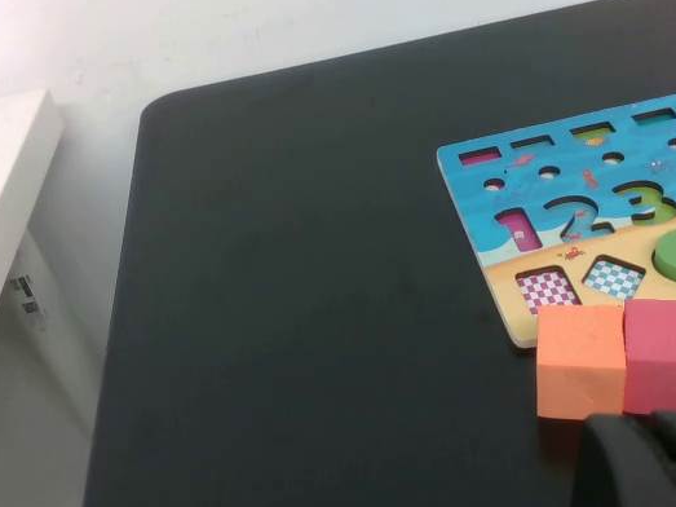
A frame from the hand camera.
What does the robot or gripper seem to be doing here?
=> It seems to be handling colourful blocks beside a number puzzle board on a dark table.
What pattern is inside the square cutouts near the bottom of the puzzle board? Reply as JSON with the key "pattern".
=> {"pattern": "checkered"}
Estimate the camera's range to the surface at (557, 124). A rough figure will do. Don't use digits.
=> fifty centimetres
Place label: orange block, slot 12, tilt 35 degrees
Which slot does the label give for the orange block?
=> The label gives slot 12 for the orange block.
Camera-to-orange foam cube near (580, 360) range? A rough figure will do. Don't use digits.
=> thirty centimetres
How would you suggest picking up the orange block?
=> Grip it gently by opposite sides.
